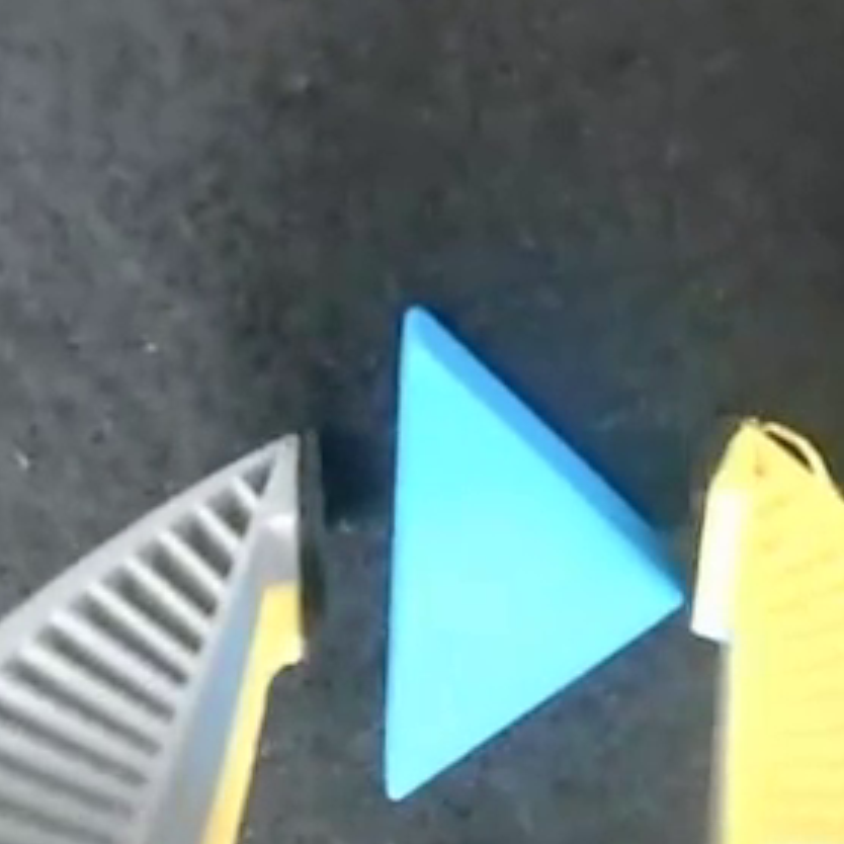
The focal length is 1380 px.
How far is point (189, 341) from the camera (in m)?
0.106
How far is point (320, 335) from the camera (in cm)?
10.6
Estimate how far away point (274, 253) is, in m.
0.103
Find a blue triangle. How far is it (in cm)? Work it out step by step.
Pixel: (529, 575)
Edges: (392, 553), (665, 564)
Size in the image = sqrt((665 - 392)**2 + (564 - 553)**2) = 273 px
Real size ~ 2.3 cm
Depth = focal length * real size / size in the image = 1380 * 2.3 / 273 = 11.6 cm
